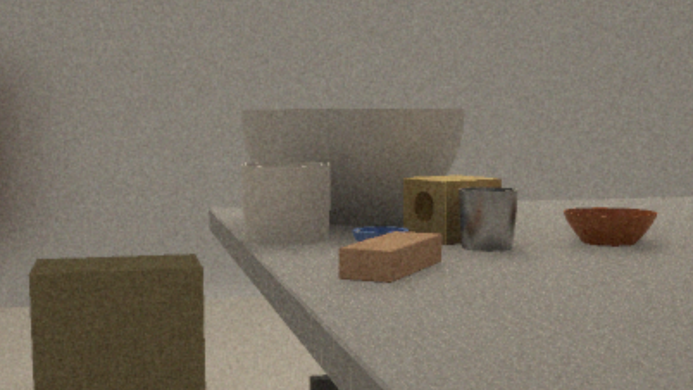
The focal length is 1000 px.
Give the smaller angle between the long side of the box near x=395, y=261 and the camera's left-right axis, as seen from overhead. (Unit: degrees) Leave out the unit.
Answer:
66
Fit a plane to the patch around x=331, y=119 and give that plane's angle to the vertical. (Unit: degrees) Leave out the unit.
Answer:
3
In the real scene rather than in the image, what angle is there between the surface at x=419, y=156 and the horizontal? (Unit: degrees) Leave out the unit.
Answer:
70
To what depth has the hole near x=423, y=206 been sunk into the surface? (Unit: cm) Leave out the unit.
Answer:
2
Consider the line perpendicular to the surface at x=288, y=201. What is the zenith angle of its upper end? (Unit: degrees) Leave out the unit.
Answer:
88
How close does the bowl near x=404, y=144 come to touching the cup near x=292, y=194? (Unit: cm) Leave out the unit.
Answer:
2
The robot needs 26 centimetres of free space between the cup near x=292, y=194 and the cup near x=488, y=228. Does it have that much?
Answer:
nope
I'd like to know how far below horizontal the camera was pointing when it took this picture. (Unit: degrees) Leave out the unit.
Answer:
5
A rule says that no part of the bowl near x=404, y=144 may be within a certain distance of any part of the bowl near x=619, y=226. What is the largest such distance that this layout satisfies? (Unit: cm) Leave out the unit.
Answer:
16
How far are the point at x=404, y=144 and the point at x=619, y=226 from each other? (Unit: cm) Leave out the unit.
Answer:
24
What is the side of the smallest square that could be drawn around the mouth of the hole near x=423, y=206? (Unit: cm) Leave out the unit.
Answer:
3
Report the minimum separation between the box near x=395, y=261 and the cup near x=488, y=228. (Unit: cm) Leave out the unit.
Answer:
7
